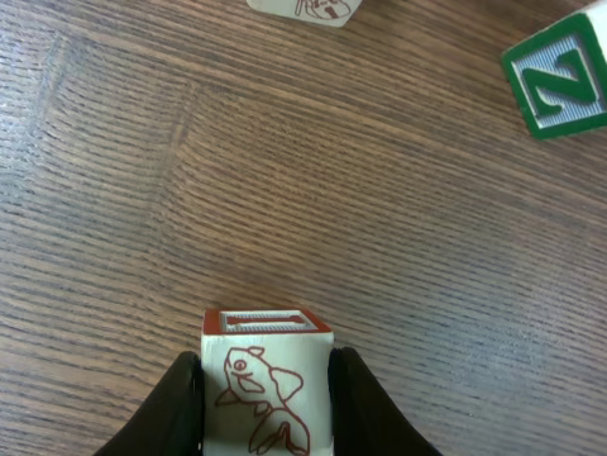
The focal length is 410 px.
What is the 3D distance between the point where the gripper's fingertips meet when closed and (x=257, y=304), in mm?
30

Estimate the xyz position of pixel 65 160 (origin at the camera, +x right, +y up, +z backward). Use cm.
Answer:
(-6.7, 1.9, -10.9)

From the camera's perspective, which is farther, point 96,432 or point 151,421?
point 96,432

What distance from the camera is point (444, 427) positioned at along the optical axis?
0.138m

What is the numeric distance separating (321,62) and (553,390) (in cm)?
13.4

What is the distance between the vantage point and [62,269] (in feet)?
0.357

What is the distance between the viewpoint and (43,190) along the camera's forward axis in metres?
0.107

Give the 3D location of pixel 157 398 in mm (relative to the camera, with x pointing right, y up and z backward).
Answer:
(-25, -29, -68)

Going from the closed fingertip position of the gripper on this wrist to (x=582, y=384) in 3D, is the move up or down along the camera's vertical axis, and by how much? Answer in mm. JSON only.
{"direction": "down", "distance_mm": 20}

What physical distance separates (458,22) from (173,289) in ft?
0.394

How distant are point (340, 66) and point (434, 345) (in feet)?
0.303

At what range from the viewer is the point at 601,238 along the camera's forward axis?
5.90 inches

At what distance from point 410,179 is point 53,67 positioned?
10.9cm

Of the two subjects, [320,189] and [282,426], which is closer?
[282,426]

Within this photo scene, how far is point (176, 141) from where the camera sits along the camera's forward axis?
116 mm

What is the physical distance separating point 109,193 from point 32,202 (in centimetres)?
2.1

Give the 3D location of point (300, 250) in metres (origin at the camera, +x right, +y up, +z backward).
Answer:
(-0.001, -0.007, -0.124)

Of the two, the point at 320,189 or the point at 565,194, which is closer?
the point at 320,189

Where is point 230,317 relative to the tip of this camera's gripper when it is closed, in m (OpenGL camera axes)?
(-0.010, 0.010, -0.014)

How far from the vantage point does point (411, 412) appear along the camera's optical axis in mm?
135

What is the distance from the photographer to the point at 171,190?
0.115m

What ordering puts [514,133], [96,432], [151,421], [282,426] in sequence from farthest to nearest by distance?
[514,133] → [96,432] → [282,426] → [151,421]

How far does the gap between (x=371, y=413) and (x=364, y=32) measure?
0.108 meters

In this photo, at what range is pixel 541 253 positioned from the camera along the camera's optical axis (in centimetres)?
14.5

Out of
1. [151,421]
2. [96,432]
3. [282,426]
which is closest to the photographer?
[151,421]

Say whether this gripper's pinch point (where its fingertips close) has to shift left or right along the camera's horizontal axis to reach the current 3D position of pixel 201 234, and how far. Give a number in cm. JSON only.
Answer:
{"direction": "left", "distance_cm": 2.0}

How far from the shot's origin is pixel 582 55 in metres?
0.110
